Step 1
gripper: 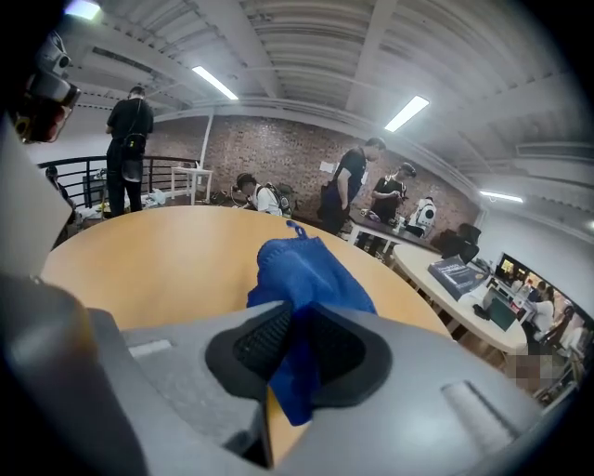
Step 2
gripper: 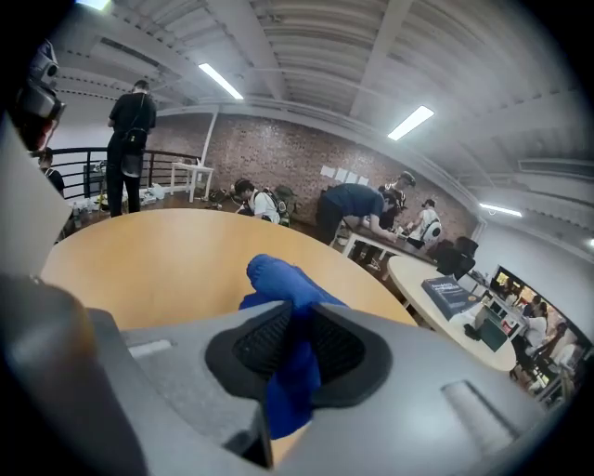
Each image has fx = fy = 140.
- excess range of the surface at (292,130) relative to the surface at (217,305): 2.6 metres
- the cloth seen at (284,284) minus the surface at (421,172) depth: -2.4 metres
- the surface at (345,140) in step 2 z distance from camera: 2.7 metres
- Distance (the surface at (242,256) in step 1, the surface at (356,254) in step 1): 0.4 metres
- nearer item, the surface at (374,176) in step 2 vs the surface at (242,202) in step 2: the surface at (374,176) in step 2
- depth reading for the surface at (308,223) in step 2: 3.4 metres
